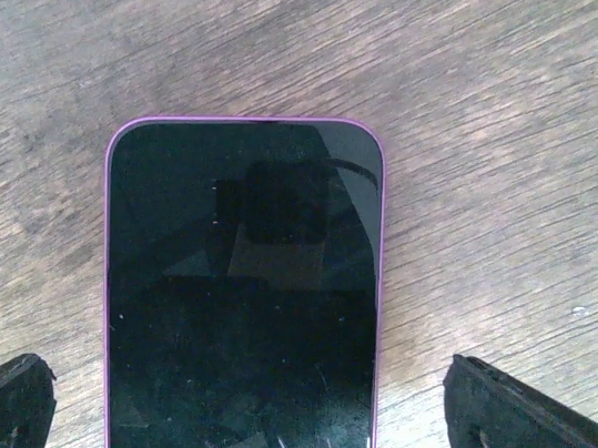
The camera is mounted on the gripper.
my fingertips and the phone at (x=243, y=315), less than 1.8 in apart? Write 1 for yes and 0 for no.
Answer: 1
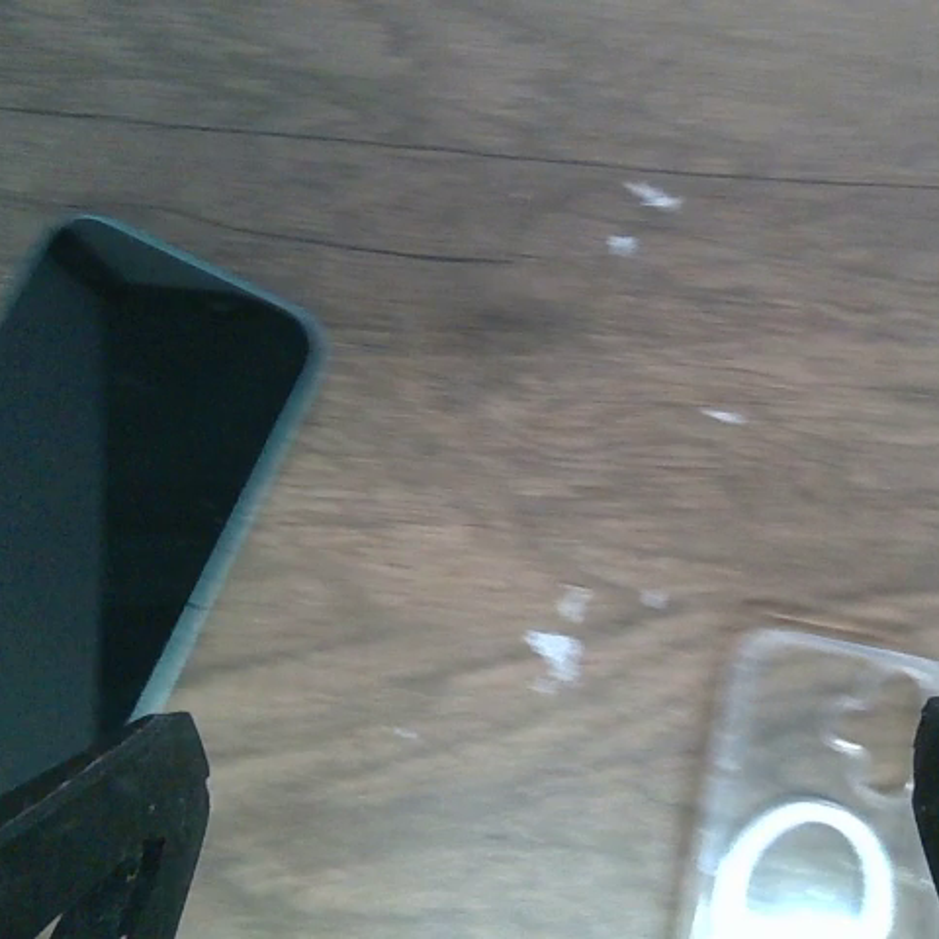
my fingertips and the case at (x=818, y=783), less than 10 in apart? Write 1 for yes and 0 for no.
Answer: 1
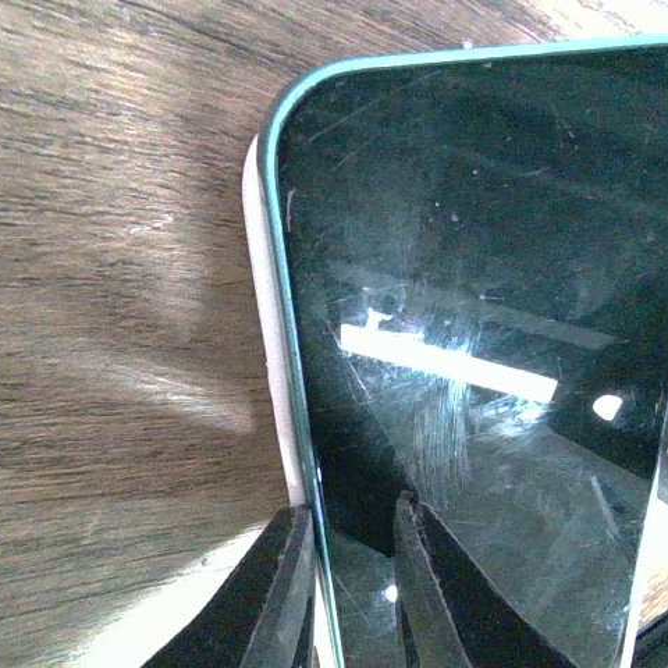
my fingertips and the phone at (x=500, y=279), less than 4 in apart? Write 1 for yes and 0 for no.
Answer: 1
